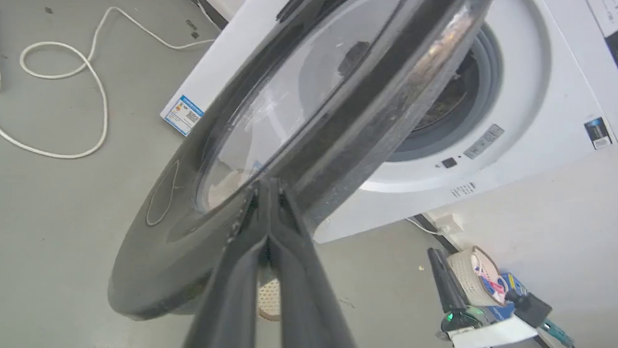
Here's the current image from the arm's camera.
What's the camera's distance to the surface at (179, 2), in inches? 37.7
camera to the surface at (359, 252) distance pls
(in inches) 45.0
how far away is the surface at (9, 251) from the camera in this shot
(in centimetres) 44.6
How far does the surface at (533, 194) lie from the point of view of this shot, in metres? 1.272
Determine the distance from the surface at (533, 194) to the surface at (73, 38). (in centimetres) 162.1
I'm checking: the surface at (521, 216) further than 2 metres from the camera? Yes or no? No
